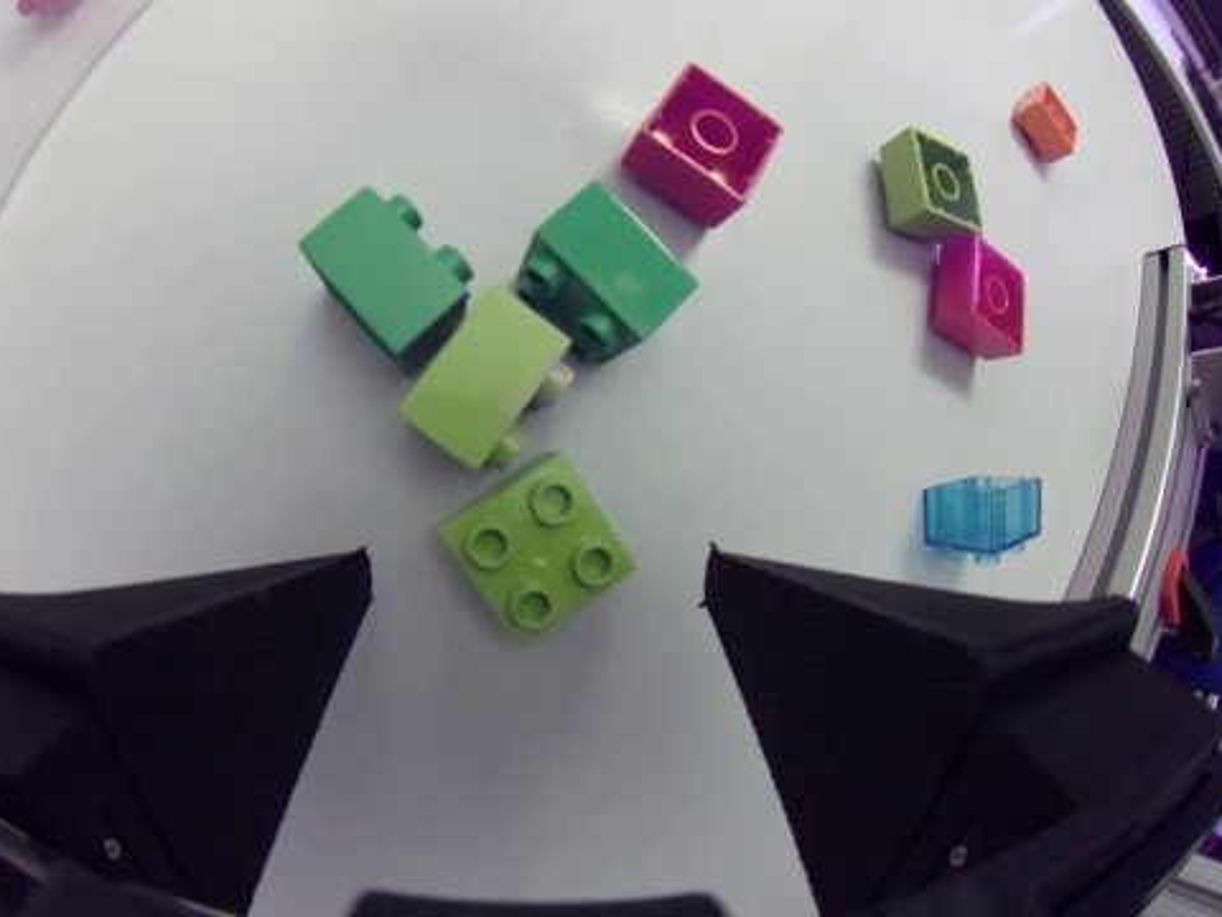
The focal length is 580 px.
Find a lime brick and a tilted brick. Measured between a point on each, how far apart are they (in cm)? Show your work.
Lime brick: pixel (538, 541), depth ≈ 12.0 cm
Tilted brick: pixel (487, 378), depth ≈ 10.8 cm
Gap in the image plane ≈ 3.5 cm
Depth gap = 12.0 - 10.8 = 1.2 cm
Total distance = √(gap in the image plane² + depth gap²) = √(3.5² + 1.2²) = 3.7 cm
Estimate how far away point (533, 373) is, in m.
0.110
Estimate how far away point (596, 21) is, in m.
0.150
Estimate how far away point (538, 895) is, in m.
0.132
